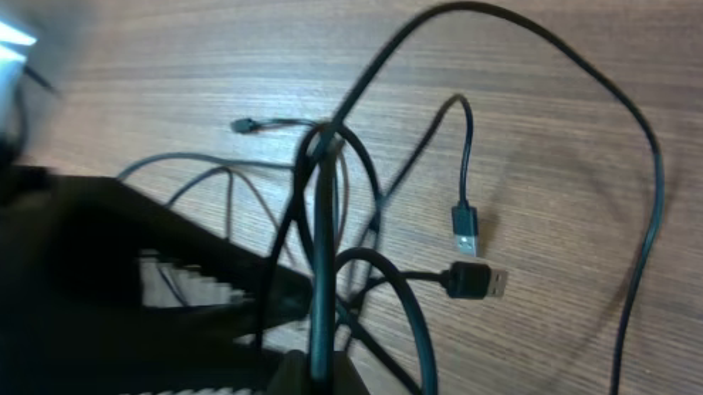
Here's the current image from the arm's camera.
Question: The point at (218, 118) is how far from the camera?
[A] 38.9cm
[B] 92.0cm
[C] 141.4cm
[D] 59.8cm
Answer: A

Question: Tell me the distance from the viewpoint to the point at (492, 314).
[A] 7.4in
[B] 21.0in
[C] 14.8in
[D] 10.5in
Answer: D

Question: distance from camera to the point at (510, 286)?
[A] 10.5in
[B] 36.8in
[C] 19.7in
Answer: A

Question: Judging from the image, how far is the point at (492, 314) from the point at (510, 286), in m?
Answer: 0.019m

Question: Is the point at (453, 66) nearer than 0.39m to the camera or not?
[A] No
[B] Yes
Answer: B

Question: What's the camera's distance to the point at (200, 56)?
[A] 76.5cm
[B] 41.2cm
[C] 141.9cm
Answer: B

